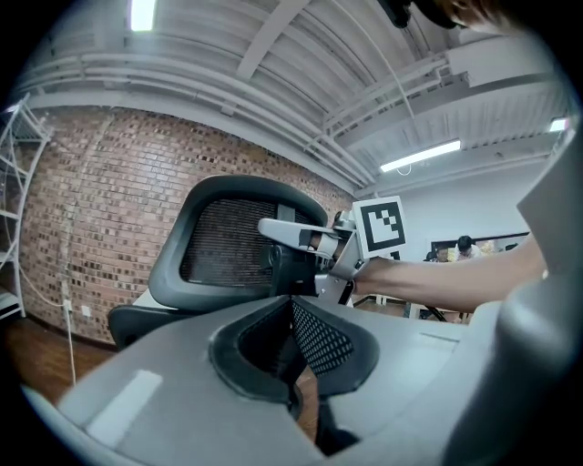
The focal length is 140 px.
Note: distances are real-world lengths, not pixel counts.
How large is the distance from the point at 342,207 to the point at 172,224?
251.4cm

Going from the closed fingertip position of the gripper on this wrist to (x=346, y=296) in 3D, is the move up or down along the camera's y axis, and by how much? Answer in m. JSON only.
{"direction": "down", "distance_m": 0.032}

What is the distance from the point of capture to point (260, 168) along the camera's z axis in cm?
150.3

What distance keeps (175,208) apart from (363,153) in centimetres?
290.4

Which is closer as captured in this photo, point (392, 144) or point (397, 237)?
point (397, 237)

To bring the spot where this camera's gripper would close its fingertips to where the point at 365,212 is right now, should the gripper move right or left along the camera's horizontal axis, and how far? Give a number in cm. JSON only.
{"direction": "right", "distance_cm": 7.0}

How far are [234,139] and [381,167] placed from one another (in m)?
2.002

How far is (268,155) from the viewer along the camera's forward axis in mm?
1573

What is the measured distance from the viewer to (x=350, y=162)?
83.57 inches

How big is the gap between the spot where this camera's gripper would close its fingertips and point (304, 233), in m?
0.067

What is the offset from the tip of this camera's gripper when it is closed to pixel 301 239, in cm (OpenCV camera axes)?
(0.3, -4.5, 4.3)

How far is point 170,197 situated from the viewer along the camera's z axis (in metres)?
0.939

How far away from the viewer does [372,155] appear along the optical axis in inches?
85.12

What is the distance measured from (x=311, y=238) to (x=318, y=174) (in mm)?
2185

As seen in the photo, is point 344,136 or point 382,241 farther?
point 344,136

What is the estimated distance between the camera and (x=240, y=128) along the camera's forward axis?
1357 millimetres

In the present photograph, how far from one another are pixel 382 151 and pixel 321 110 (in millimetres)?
1381

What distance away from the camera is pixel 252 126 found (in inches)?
57.11

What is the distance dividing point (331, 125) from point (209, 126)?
4.705 feet

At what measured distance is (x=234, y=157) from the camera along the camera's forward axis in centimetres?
131.5

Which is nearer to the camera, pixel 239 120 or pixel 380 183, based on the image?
pixel 239 120

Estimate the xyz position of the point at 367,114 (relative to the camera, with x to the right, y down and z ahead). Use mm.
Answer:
(892, -1395, 1197)

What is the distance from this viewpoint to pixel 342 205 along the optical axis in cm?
246.6

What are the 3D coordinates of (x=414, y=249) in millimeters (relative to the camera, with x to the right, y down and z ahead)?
(2470, 358, 2230)

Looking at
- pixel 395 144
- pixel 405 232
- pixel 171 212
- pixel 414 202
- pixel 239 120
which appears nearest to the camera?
pixel 405 232

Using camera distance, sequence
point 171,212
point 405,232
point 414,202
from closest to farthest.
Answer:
point 405,232 → point 171,212 → point 414,202

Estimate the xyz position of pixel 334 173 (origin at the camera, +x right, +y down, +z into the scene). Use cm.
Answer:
(79.7, -109.7, 237.7)
